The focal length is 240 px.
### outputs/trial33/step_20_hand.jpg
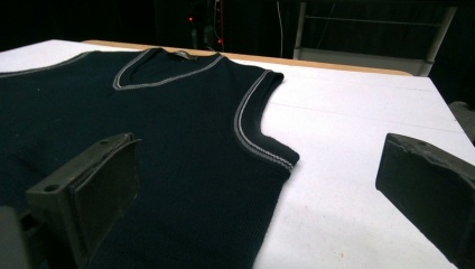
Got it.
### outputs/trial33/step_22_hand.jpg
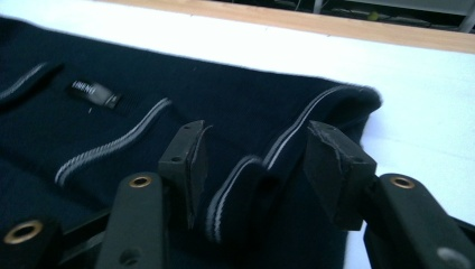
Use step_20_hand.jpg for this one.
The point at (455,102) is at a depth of 170.9cm.
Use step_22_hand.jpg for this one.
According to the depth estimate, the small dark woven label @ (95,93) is 24.2cm from the camera.
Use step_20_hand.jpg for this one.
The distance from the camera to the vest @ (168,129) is 23.5cm.
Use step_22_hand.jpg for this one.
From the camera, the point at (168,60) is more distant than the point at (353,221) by 18.6cm.
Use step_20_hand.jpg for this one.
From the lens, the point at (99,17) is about 137.4cm away.
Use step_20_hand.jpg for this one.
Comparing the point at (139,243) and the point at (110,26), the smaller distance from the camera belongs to the point at (139,243).
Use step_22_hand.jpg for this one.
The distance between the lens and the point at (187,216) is 7.7cm.
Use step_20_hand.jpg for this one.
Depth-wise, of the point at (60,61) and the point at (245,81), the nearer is the point at (245,81).
